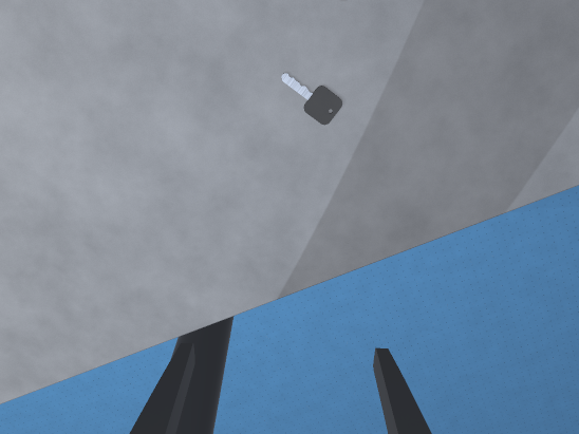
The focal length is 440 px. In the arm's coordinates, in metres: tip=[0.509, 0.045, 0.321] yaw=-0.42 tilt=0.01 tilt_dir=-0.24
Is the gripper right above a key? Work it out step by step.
Key: pixel (316, 100)
Where the gripper would land: (285, 142)
Offset right in the image: about 0.027 m
Offset up in the image: about 0.038 m
Image right, in the arm's axes = (cos(yaw), sin(yaw)) = (cos(-0.42), sin(-0.42)) = (0.913, -0.408)
Image up, in the arm's axes = (-sin(yaw), cos(yaw)) = (0.408, 0.913)
Move = offset right * image right + offset up * image up = 0.027 * (0.913, -0.408) + 0.038 * (0.408, 0.913) = (0.040, 0.024) m
New position = tip + move = (0.509, 0.045) + (0.040, 0.024) = (0.549, 0.069) m
Length of the move = sqrt(0.040^2 + 0.024^2) = 0.047 m
Lined up (within 0.02 m)? 0.047 >= 0.02, so no
